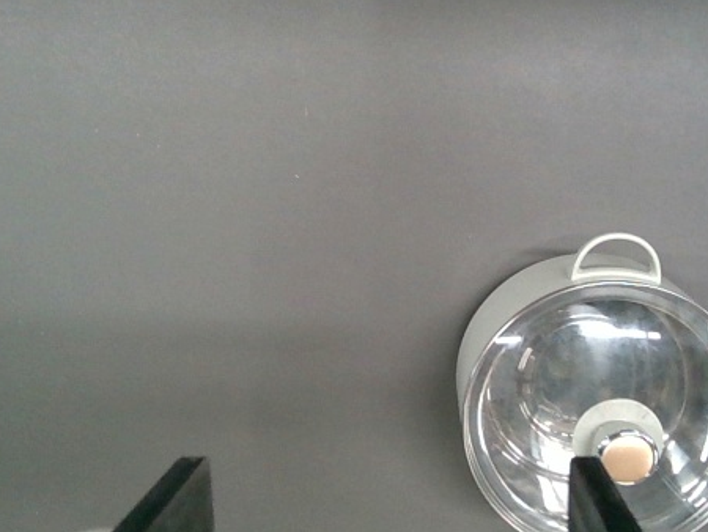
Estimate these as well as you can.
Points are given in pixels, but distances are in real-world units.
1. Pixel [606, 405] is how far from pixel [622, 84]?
Close to 11.9 inches.
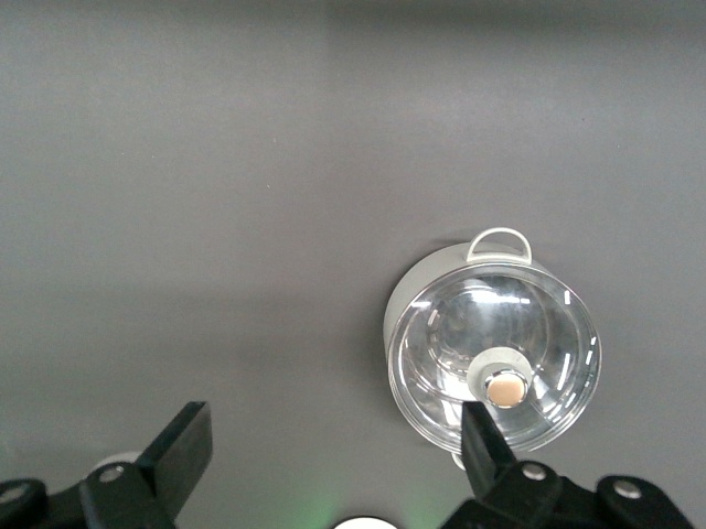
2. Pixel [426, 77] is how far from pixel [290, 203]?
Close to 9.6 inches.
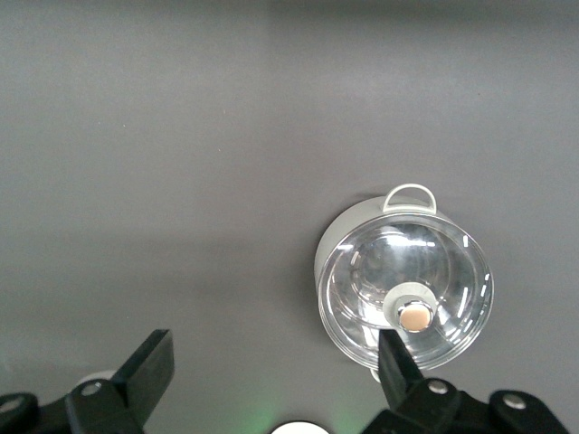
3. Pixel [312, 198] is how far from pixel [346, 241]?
Close to 5.4 inches.
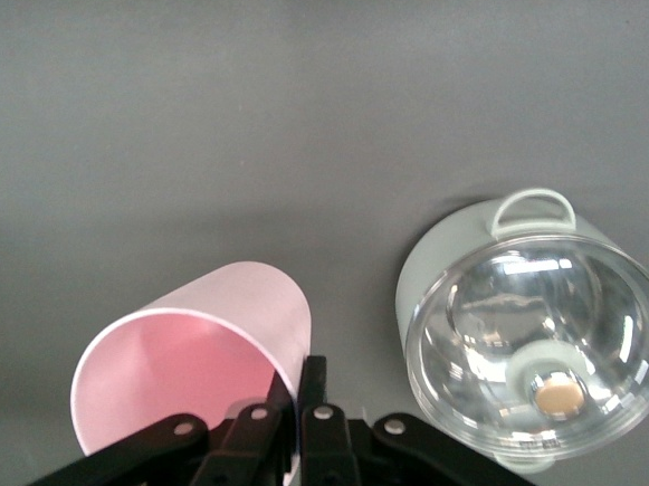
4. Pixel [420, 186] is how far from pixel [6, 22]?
Close to 19.8 inches.
